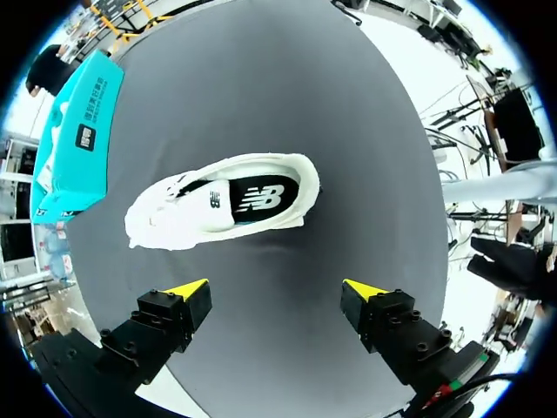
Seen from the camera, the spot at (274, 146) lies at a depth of 26.2 cm.
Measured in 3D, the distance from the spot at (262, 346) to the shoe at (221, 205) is 25.4 cm.
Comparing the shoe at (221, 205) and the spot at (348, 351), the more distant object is the spot at (348, 351).
